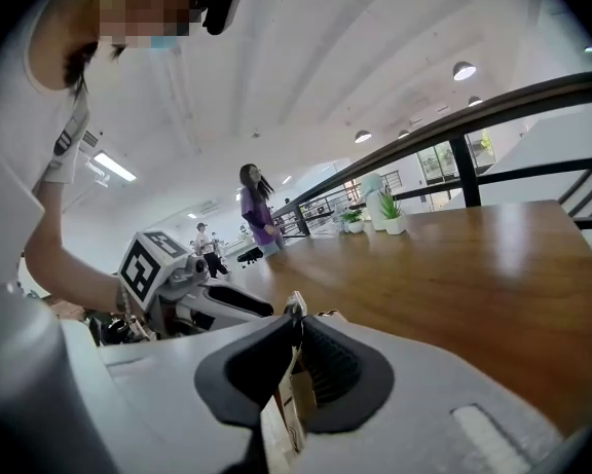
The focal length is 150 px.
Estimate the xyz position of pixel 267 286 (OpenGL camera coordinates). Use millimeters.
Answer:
(-83, -145, -442)

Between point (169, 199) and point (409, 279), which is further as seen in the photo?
point (169, 199)

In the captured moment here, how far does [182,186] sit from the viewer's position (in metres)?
3.698

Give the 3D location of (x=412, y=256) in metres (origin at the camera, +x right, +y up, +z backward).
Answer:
(0.224, -0.036, -0.256)

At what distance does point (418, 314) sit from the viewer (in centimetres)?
14.2

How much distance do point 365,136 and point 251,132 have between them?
3.125 m

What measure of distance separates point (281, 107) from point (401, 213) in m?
4.333

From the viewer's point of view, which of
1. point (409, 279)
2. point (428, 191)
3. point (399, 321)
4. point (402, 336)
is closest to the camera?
point (402, 336)

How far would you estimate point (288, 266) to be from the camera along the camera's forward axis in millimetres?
536

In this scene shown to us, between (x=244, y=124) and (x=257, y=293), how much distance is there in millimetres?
4407

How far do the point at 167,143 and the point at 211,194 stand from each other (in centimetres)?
183.2

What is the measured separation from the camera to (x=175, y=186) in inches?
141.78

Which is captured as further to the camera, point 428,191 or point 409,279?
point 428,191

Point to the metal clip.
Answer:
(296, 315)

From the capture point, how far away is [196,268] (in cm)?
19.3

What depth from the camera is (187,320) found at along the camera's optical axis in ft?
0.459

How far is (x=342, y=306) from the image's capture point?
0.224m

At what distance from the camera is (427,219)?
374 mm
